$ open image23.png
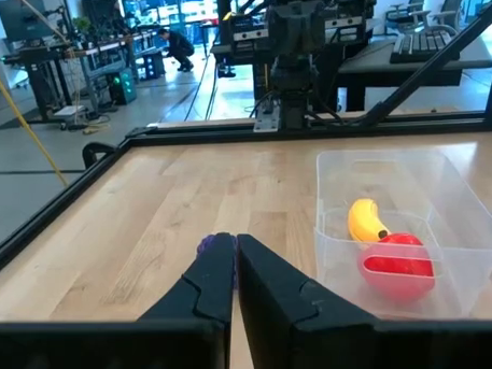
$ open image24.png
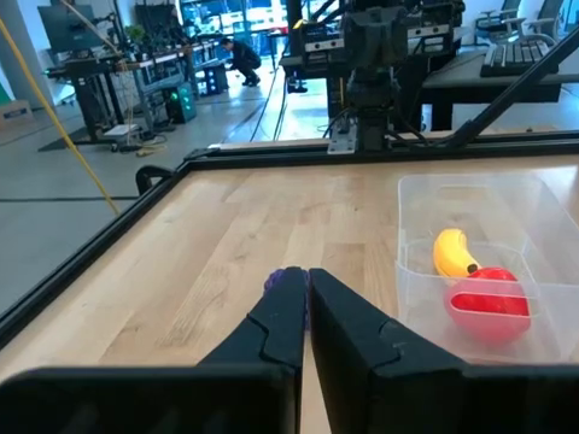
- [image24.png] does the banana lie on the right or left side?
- Right
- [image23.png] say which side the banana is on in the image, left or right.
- Right
